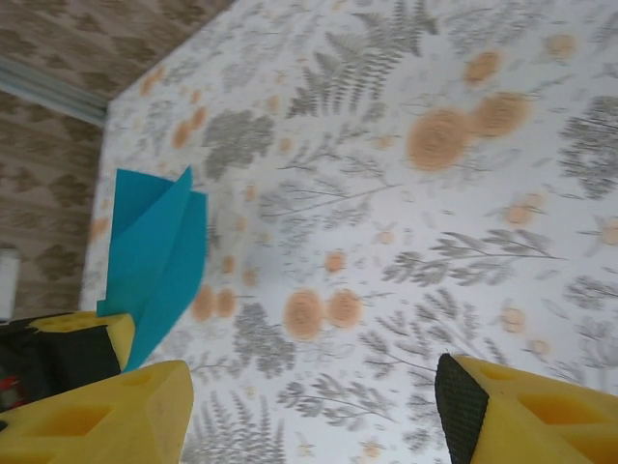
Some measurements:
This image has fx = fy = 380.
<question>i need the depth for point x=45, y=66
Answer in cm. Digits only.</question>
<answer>67.1</answer>
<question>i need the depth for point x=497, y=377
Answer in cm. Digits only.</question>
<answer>7.7</answer>
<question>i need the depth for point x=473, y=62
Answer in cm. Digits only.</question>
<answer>26.1</answer>
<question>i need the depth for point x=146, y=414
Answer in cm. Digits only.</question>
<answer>6.9</answer>
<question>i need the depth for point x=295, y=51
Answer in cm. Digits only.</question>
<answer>38.7</answer>
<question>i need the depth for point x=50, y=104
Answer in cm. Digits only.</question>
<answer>71.7</answer>
